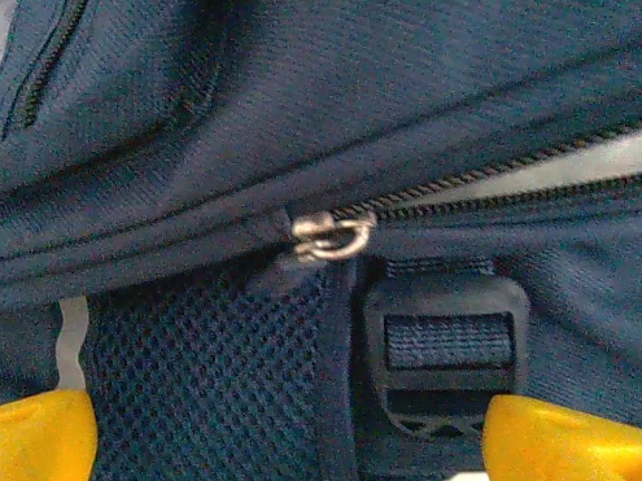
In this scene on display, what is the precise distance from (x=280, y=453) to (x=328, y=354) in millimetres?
22

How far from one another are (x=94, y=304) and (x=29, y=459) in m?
0.048

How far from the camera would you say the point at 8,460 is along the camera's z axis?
6.6 centimetres

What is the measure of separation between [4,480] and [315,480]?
6.0 cm

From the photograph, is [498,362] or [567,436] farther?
[498,362]

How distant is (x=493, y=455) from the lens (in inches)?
3.71

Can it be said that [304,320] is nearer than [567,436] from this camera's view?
No

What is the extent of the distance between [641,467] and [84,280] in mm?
101

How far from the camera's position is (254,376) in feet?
0.349

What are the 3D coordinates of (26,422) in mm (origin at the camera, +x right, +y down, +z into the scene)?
(-45, 28, 75)

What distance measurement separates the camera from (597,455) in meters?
0.073

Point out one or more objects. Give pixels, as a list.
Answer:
- mesh pocket (202, 398)
- strap buckle (446, 354)

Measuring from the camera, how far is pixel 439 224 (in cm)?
9.9

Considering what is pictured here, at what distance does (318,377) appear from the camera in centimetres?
10.5

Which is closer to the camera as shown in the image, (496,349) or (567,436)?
(567,436)

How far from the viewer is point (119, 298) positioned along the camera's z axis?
112 mm

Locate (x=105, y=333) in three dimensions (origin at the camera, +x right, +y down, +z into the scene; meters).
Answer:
(-0.049, 0.021, 0.112)

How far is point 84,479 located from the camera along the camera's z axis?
90mm
